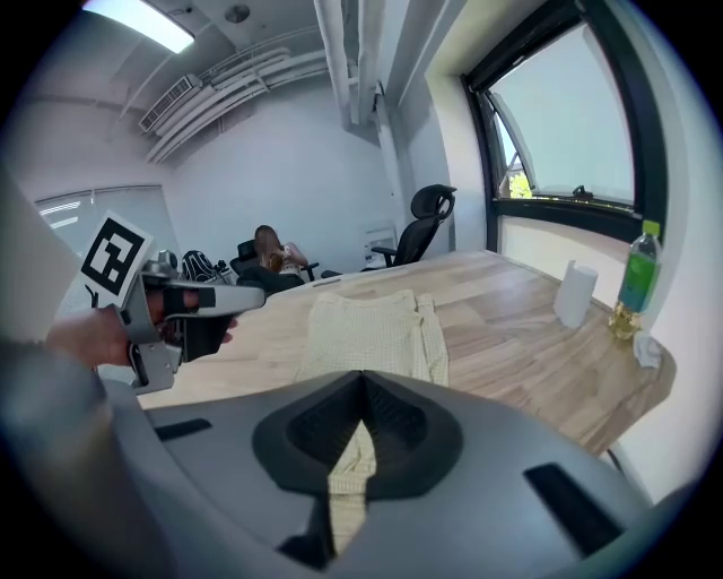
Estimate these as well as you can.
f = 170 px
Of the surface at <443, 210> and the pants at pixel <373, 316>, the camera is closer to the pants at pixel <373, 316>.
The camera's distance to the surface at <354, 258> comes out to 203.2 cm.
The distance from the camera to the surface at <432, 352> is 24.4 cm.
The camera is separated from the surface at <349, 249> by 199.5 cm.
